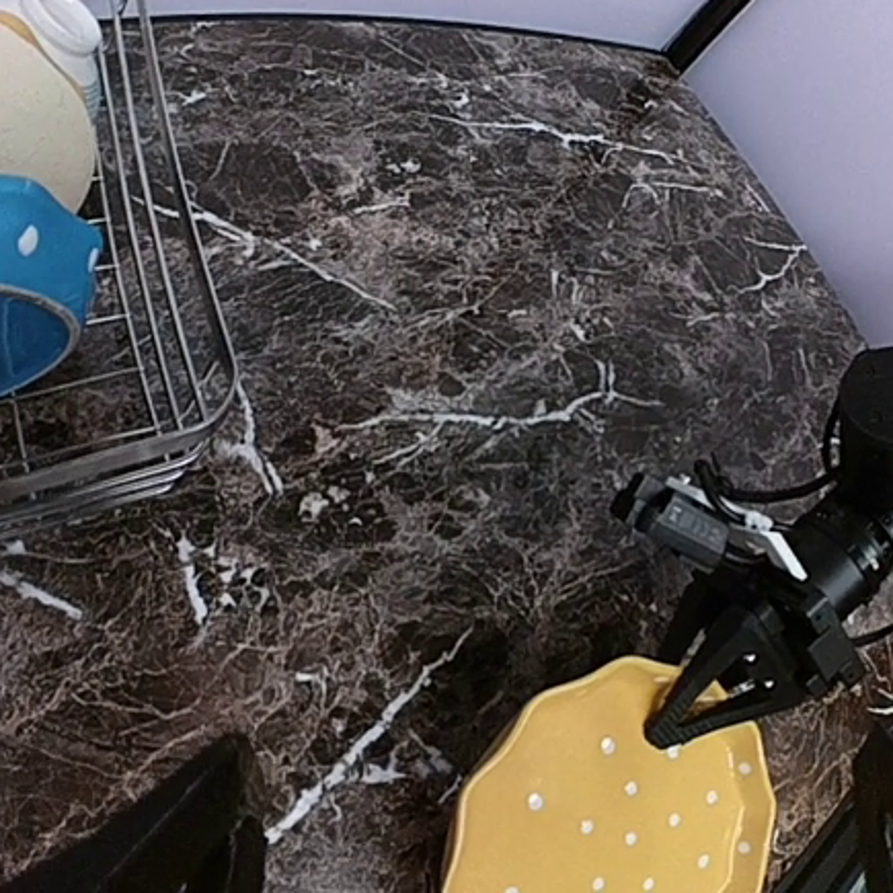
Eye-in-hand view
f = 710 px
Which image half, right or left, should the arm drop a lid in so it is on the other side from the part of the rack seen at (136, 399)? right
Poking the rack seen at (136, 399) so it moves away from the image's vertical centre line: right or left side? right
